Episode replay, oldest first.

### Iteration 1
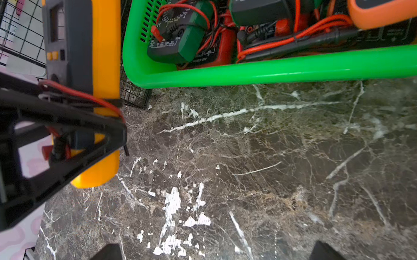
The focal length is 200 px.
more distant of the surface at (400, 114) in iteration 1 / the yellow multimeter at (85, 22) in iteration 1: the surface at (400, 114) in iteration 1

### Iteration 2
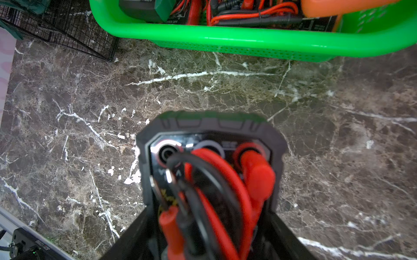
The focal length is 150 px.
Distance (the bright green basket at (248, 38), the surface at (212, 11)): 8.2 centimeters
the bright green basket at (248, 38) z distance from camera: 13.7 centimeters
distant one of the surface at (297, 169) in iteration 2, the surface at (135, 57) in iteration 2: the surface at (135, 57) in iteration 2

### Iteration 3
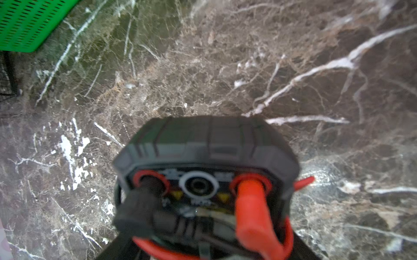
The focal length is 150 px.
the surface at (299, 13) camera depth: 13.0 centimeters
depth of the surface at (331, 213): 14.0 centimeters
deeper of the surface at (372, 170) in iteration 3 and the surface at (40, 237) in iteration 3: the surface at (40, 237) in iteration 3
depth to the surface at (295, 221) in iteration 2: 20.8 centimeters
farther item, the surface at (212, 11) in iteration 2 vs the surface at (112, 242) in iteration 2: the surface at (112, 242) in iteration 2
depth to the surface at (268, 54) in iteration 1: 18.1 centimeters
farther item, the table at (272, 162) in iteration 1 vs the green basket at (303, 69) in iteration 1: the table
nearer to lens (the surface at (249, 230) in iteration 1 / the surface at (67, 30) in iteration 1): the surface at (67, 30) in iteration 1
